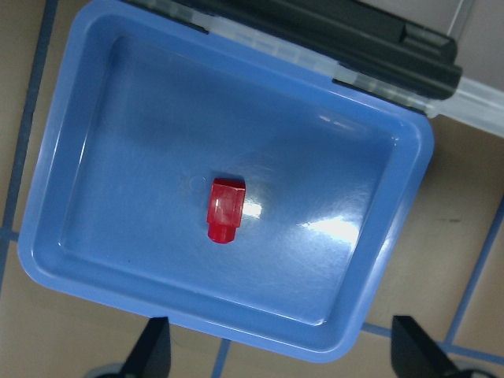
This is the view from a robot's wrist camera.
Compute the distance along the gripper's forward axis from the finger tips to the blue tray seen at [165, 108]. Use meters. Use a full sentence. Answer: Measured along the approach axis, the fingertips are short of the blue tray seen at [165, 108] by 0.195 m.
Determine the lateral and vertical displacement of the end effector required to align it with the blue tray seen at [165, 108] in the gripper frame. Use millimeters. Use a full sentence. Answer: Aligning the claw with the blue tray seen at [165, 108] in the gripper's own frame takes 95 mm left and 115 mm up.
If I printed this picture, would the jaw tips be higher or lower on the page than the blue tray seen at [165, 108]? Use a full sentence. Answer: The jaw tips are lower in the picture.
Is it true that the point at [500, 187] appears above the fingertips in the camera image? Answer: Yes.
